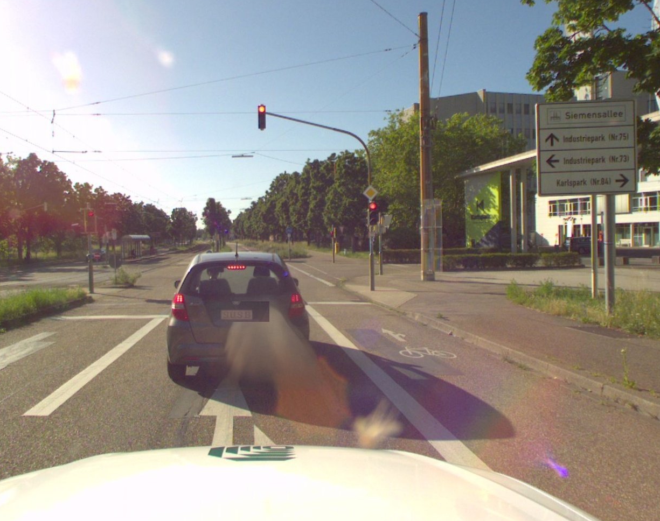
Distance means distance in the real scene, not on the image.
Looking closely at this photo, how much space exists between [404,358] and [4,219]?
188 feet

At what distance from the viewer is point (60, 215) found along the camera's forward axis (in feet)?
215

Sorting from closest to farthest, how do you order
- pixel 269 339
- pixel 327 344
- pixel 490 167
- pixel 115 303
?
pixel 269 339 < pixel 327 344 < pixel 115 303 < pixel 490 167

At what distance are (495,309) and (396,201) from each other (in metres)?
44.4

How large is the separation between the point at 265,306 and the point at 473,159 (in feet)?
168

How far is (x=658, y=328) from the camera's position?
946 centimetres

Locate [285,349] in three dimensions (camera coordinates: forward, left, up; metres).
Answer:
(5.80, 0.52, -0.96)

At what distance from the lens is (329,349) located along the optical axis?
8112 mm

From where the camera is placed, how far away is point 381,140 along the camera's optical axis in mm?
61497

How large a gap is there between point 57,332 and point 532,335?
8.33 metres

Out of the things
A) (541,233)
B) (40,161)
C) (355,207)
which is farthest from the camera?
(541,233)

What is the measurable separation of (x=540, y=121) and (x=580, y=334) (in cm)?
413

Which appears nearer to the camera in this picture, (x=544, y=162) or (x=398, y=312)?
(x=544, y=162)

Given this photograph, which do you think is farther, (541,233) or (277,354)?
(541,233)

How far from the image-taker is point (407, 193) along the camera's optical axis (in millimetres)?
56259

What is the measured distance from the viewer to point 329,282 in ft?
77.0

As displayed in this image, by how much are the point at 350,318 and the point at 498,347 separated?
4.09 m

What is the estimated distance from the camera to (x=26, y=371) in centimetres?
627

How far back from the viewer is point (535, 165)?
35.8ft

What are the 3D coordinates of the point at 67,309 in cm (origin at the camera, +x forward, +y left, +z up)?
(1325, 714, -131)

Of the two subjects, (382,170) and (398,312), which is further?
(382,170)

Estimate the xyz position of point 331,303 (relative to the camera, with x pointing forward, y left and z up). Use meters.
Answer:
(15.04, 0.06, -1.20)

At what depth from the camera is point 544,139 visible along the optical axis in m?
10.9
